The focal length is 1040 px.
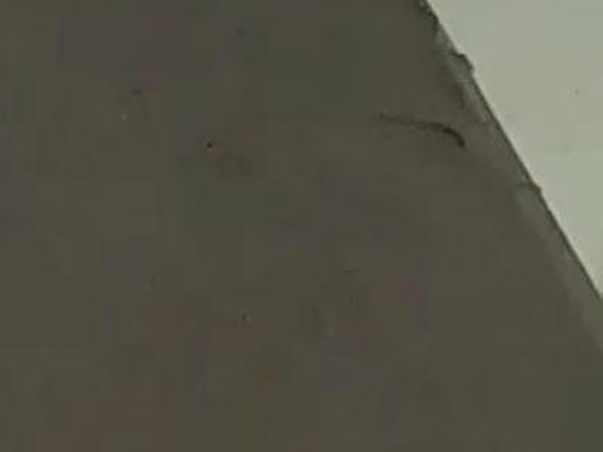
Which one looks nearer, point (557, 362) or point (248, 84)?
point (557, 362)

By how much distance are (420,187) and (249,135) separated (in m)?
0.133

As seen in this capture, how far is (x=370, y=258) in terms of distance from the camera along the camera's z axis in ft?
2.461

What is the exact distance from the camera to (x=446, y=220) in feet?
2.483

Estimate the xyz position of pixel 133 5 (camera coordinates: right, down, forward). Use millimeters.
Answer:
(-132, -173, 808)

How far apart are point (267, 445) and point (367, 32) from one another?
32.4 cm

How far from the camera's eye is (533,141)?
104.1 centimetres

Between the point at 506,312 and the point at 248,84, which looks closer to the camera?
the point at 506,312

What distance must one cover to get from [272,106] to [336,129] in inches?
2.06

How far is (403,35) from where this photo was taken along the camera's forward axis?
83.0 cm

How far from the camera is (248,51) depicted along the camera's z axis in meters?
0.805

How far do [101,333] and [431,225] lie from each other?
0.249 metres

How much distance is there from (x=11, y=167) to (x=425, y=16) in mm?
355

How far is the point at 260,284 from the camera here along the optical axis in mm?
760

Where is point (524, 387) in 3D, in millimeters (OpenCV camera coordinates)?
(143, 104, 696)

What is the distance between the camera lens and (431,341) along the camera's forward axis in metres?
0.722

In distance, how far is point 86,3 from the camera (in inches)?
31.80

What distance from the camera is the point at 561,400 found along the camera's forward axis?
2.247 ft

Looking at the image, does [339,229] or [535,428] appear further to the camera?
[339,229]

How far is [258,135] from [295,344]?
0.164 meters

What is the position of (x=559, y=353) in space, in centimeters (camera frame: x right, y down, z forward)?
(16.7, 8.3, 70.4)
